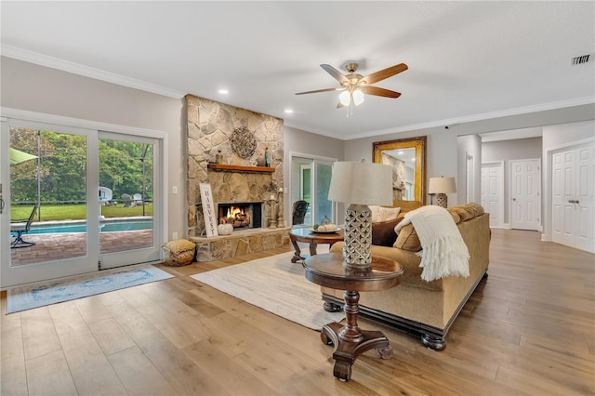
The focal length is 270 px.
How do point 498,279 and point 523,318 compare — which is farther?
point 498,279

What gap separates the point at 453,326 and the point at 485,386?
2.45 ft

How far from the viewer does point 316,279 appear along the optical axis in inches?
67.4

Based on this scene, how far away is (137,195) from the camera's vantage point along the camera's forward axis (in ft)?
13.7

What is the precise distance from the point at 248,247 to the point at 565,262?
5.21 m

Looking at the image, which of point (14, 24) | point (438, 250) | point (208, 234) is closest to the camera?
point (438, 250)

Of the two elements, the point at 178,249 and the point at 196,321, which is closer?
the point at 196,321

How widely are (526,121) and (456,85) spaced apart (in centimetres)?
216

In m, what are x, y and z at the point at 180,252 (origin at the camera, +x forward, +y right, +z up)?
(4.10, -1.75, -0.81)

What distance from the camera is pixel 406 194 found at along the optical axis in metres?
6.75

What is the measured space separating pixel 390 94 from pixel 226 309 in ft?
10.4

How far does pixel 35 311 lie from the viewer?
256 cm

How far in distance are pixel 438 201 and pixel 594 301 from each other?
105 inches

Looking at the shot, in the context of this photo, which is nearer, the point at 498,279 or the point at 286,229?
the point at 498,279

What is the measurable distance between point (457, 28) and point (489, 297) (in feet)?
9.11

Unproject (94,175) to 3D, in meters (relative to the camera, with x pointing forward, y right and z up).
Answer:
(3.70, -2.74, 0.31)

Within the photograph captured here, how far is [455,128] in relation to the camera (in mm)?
5953

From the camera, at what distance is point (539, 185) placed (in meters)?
7.89

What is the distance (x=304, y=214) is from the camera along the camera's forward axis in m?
6.76

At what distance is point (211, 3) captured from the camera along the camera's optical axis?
2326 mm

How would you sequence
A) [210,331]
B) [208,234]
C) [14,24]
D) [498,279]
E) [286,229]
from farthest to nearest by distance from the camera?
[286,229], [208,234], [498,279], [14,24], [210,331]

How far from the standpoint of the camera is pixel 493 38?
282cm

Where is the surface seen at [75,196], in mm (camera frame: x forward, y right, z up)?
(3572, -2891, 18)
